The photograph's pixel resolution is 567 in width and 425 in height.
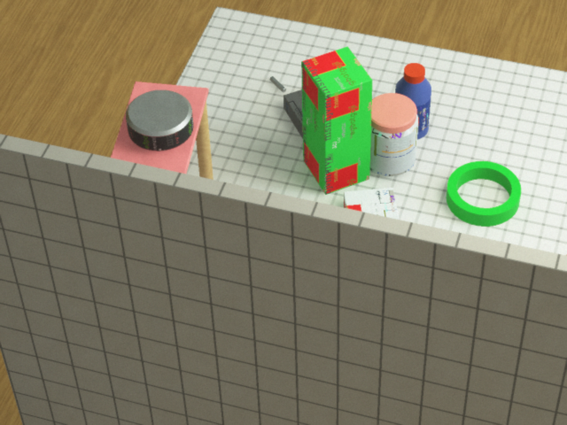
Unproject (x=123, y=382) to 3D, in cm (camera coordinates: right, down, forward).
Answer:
(-19.2, 20.4, 169.4)

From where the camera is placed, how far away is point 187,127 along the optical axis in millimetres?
1790

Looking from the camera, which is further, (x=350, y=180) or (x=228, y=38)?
(x=228, y=38)

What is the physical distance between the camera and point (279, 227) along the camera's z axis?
54.64 inches

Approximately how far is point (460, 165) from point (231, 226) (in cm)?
68.0

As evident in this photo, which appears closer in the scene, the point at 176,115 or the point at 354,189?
the point at 176,115

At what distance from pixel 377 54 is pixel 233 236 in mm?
821

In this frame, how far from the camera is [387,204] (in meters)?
1.928

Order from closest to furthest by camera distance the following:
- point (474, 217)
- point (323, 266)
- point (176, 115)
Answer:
point (323, 266), point (176, 115), point (474, 217)

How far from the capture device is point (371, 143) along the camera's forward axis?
6.439 ft

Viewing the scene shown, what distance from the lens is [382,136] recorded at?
1.939 meters

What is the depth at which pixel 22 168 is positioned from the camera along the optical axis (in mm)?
1445

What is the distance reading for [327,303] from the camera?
1455 mm

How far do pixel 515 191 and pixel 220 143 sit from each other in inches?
16.99

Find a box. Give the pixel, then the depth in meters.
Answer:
(337, 119), 1.879 meters

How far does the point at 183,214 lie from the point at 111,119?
193.7 centimetres

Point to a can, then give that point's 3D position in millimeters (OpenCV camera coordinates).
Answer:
[159, 120], at (-156, -116, 1785)

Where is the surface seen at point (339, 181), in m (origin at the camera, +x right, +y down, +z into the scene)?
(0.079, -0.043, 1.973)

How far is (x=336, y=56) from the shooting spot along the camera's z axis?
1.885 metres
